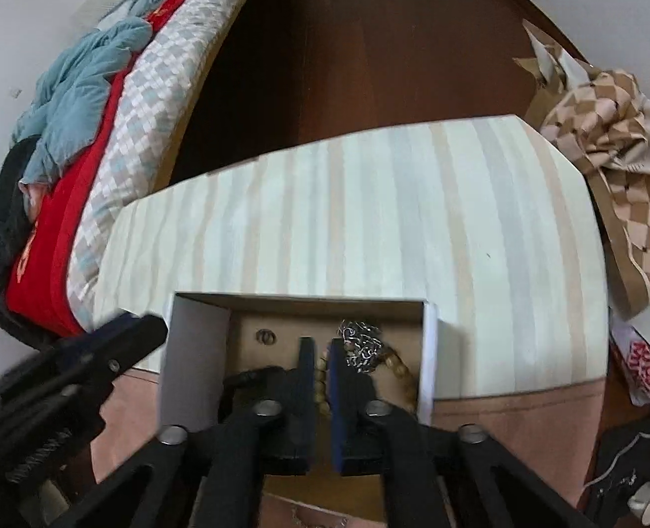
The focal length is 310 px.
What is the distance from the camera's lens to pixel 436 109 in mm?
771

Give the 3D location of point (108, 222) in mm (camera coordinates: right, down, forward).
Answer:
(-355, -70, 412)

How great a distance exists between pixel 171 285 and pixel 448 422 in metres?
0.30

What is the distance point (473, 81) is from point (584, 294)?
2.886ft

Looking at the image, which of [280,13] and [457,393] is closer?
[457,393]

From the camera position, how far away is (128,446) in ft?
0.90

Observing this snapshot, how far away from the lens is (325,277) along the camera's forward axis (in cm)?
24.1

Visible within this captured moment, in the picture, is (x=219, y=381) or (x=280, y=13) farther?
(x=280, y=13)

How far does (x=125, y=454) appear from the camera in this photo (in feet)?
0.90

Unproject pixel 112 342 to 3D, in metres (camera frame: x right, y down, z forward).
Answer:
(-0.090, 0.033, 0.104)

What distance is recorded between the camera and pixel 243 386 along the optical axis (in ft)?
0.69

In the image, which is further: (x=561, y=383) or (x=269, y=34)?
(x=269, y=34)

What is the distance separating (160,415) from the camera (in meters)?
0.18

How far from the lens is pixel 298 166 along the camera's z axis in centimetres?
28.4

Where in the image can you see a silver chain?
(361,347)

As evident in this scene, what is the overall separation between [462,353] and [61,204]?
681 millimetres

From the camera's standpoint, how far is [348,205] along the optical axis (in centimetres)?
25.1

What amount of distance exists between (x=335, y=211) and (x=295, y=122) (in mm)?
824
